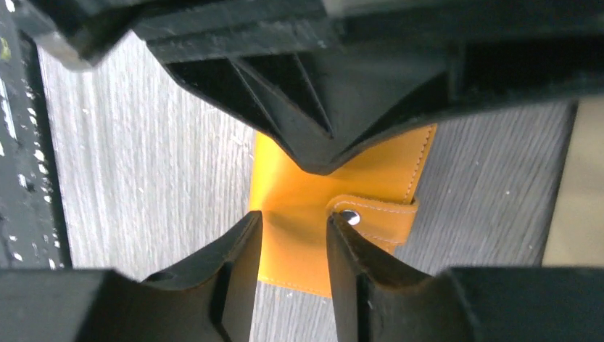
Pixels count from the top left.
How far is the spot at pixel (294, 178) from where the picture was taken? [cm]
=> Close to 14.3 centimeters.
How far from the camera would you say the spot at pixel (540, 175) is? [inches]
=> Looks like 5.6 inches.
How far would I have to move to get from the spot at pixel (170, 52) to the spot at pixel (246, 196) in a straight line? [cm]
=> roughly 11.8 centimeters
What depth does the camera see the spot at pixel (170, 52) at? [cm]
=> Depth: 6.3 centimeters.
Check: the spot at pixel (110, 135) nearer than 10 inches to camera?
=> yep
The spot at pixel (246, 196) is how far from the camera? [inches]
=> Estimated at 6.9 inches.
